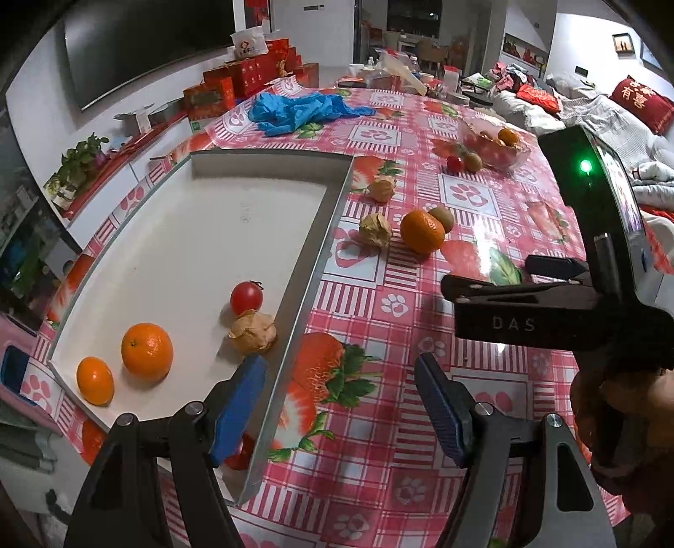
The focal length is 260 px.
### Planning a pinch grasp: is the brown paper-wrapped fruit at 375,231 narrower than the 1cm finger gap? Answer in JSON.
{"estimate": false}

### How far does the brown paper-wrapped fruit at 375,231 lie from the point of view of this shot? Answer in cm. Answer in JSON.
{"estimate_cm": 19.8}

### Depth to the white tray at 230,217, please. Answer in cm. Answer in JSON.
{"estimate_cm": 23.1}

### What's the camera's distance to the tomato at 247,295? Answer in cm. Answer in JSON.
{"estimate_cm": 15.9}

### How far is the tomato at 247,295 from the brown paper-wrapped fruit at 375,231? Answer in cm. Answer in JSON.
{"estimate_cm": 10.7}

